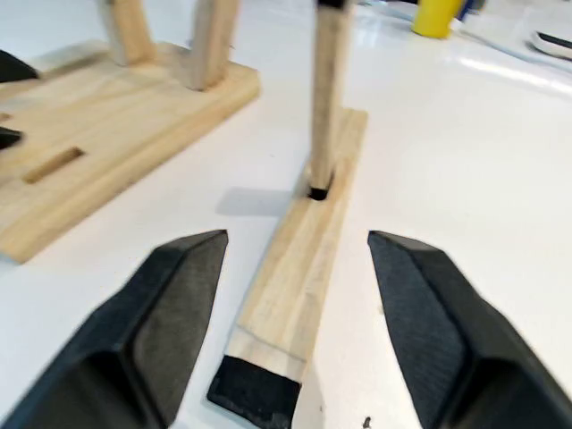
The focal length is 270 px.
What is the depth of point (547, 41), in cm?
44.0
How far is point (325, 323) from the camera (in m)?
0.133
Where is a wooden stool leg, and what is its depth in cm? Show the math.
Location: (121, 15)
Endpoints: (108, 34), (146, 23)
Apparent span = √((146 − 108)² + (34 − 23)²) = 40 px
Real span ≈ 3.6 cm
Distance = focal length × real span / apparent span = 270 × 3.6 / 40 = 24.3 cm
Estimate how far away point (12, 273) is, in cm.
14.6
